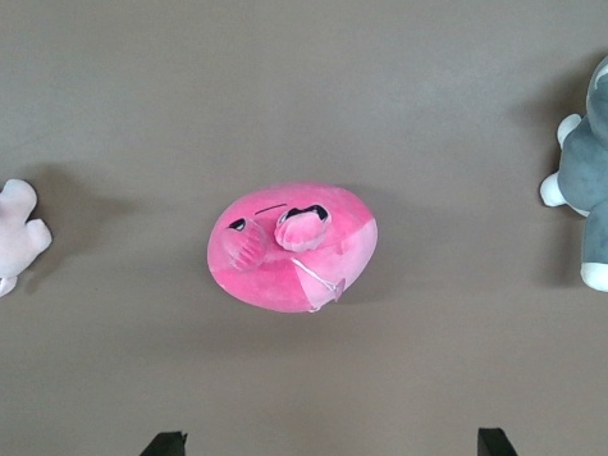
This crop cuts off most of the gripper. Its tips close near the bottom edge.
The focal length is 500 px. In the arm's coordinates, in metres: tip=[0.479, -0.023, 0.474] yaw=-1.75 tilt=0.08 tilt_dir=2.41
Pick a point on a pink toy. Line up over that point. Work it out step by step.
Pink toy: pixel (289, 244)
Where the gripper would land: (365, 249)
Error right in the picture ≈ -0.066 m
Error up in the picture ≈ 0.021 m
Picture right, in the arm's axes = (cos(yaw), sin(yaw)) = (cos(-1.75), sin(-1.75)) = (-0.178, -0.984)
Picture up, in the arm's axes = (-sin(yaw), cos(yaw)) = (0.984, -0.178)
Move = error right * picture right + error up * picture up = -0.066 * (-0.178, -0.984) + 0.021 * (0.984, -0.178) = (0.032, 0.061) m
Target = tip + move = (0.479, -0.023) + (0.032, 0.061) = (0.511, 0.038) m
Distance to move = sqrt(0.032^2 + 0.061^2) = 0.069 m
Lined up before moving (within 0.02 m)? 0.069 >= 0.02, so no
